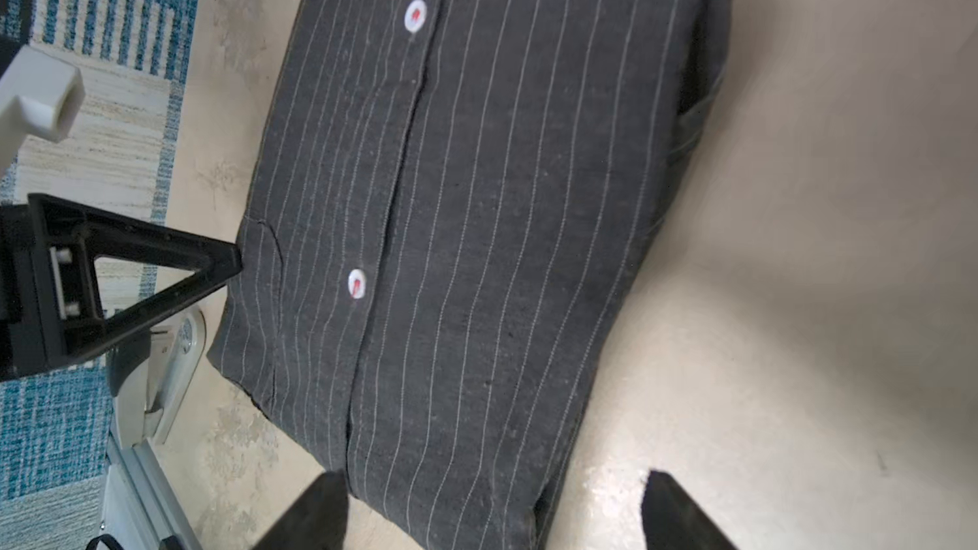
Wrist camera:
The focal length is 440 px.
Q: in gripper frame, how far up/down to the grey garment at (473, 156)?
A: 46 mm up.
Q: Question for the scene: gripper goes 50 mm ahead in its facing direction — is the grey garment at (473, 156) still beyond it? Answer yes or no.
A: Yes.
